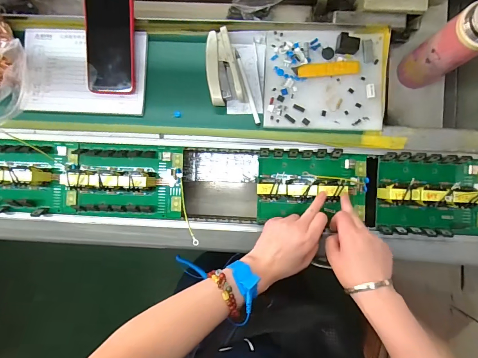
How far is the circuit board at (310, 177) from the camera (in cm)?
48.9
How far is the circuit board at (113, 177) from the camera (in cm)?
50.0
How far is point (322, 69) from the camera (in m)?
0.486
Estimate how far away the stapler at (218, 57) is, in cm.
49.3
